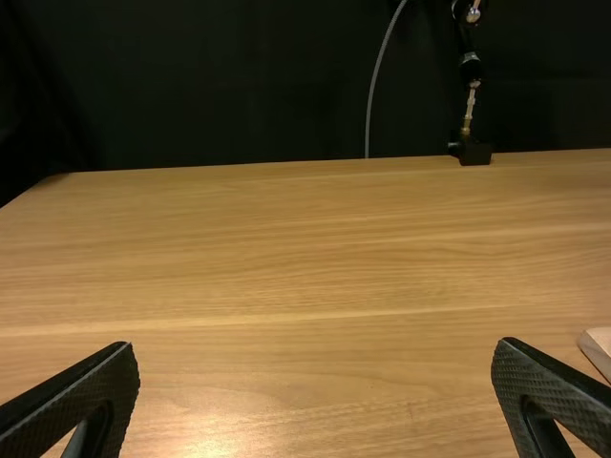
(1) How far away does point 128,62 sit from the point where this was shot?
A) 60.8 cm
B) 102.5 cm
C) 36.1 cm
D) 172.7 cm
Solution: A) 60.8 cm
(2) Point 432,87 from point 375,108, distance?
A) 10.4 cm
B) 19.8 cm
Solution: A) 10.4 cm
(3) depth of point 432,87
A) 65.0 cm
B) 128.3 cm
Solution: A) 65.0 cm
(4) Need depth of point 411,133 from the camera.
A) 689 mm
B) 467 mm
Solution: A) 689 mm
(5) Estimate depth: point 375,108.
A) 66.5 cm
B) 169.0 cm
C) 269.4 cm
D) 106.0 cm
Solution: A) 66.5 cm
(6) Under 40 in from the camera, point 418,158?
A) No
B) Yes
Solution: B) Yes
